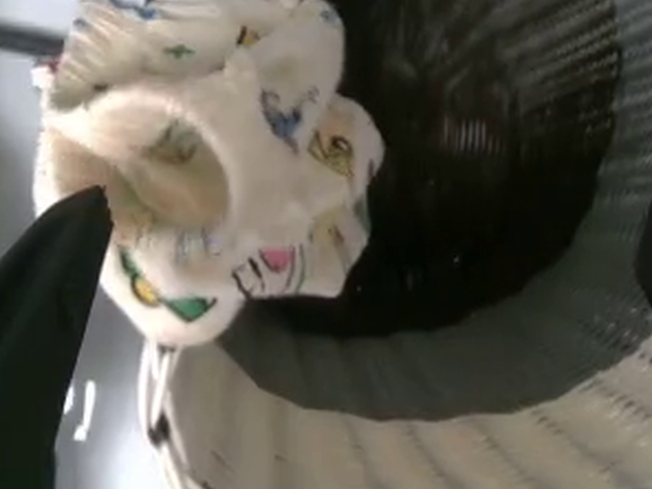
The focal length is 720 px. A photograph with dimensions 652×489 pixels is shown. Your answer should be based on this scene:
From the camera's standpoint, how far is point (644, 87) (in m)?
0.580

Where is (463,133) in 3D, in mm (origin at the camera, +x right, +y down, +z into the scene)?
(138, -112, 714)

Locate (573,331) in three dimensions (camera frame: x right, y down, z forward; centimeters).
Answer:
(17.0, 5.9, 49.1)

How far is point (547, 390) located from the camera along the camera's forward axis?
1.416ft

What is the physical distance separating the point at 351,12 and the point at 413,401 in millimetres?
381

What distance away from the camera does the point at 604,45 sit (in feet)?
2.057

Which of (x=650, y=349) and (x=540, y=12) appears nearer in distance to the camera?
(x=650, y=349)

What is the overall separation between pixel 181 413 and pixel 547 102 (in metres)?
0.529

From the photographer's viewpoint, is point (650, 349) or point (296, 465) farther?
point (650, 349)

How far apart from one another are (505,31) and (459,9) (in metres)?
0.050

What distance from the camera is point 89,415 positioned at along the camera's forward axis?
2.204ft

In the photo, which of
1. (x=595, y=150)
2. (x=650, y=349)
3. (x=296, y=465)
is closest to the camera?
(x=296, y=465)

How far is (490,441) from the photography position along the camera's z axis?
380mm

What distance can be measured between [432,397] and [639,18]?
1.216 feet

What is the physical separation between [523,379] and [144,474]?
0.409 m

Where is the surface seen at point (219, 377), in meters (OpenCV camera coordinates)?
(-0.053, 0.066, 0.354)

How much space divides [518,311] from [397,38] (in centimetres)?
30.4

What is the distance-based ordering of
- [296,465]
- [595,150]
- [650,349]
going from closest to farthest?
[296,465] → [650,349] → [595,150]

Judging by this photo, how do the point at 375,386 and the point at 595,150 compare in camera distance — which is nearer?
the point at 375,386

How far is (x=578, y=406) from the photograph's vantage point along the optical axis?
1.325 feet

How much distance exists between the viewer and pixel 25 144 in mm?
632

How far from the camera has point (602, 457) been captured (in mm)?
349

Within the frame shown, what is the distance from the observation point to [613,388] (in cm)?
40.7
